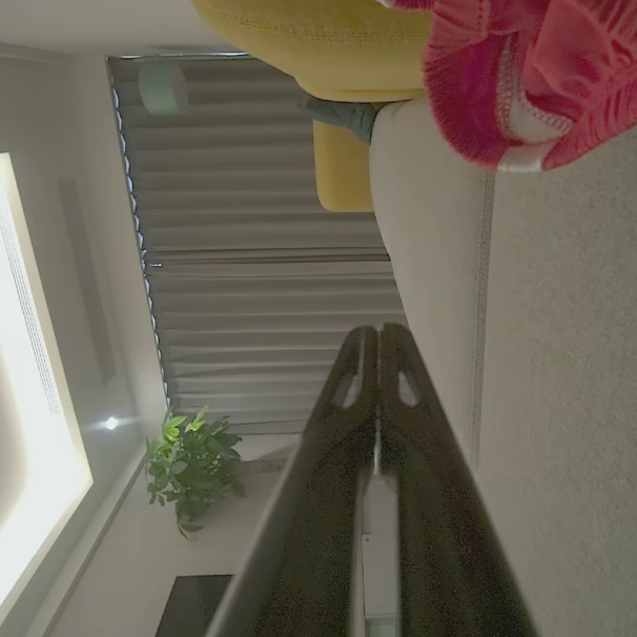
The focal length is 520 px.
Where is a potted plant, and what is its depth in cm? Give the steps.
Position in the image: (192, 459)
Edges: (152, 497), (230, 433)
Apparent size = √((230 - 152)² + (497 - 433)²) = 101 px
Real size ≈ 70.8 cm
Distance = focal length · real size / apparent size = 520 · 70.8 / 101 = 364.5 cm
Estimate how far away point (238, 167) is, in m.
3.794
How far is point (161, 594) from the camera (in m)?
3.005
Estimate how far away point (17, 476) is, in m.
2.786
